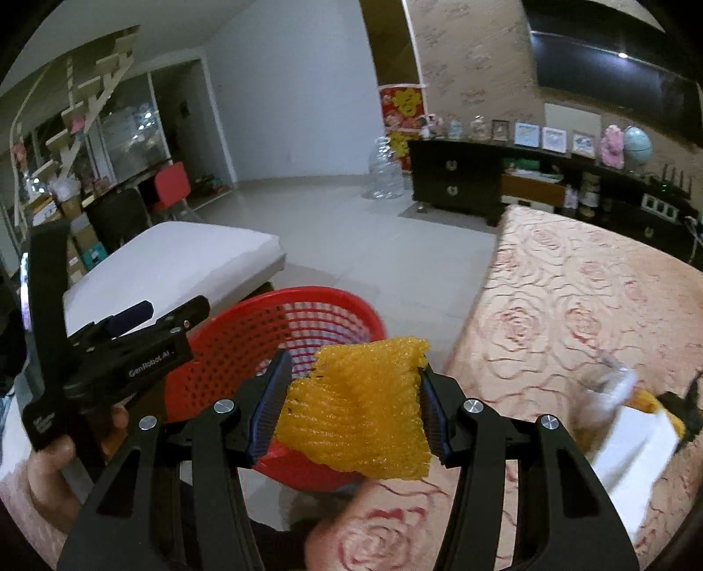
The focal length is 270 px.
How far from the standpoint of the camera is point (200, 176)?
3697mm

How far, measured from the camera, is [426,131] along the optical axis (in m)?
1.268

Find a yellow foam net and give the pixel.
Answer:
[358,404]

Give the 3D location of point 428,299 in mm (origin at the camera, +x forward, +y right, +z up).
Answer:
(938, 283, -35)

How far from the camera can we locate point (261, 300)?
1.006 ft

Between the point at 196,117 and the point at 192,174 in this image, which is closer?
the point at 196,117

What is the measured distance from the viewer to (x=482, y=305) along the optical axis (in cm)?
30.9

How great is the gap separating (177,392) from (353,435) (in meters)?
0.191

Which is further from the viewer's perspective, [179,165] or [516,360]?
[179,165]

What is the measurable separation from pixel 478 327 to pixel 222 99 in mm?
3671

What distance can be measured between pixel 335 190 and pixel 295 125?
2.689ft

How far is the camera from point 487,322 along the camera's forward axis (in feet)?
0.939

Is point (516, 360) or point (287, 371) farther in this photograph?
point (516, 360)

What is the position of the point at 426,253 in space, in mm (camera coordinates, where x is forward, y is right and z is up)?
(1175, 348, 162)

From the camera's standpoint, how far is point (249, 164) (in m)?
2.898

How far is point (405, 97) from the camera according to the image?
4.807ft

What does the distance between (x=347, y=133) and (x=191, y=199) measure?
2867 mm

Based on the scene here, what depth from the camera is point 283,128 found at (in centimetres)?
228.5

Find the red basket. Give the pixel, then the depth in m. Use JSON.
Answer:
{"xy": [246, 351], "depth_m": 0.309}
